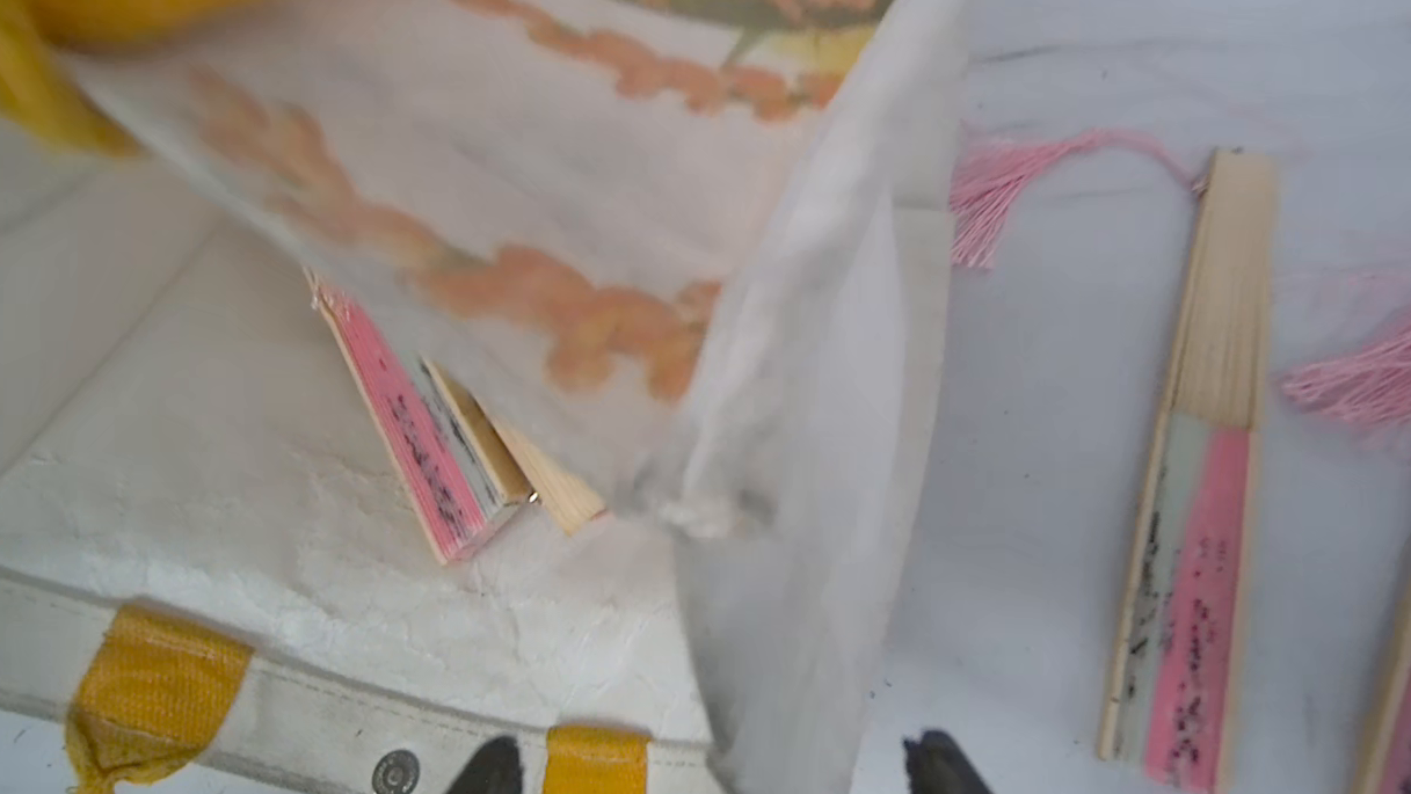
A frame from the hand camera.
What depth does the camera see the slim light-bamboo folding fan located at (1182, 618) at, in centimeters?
24.2 cm or so.
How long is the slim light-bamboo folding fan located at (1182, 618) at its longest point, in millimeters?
It's about 213 mm long.
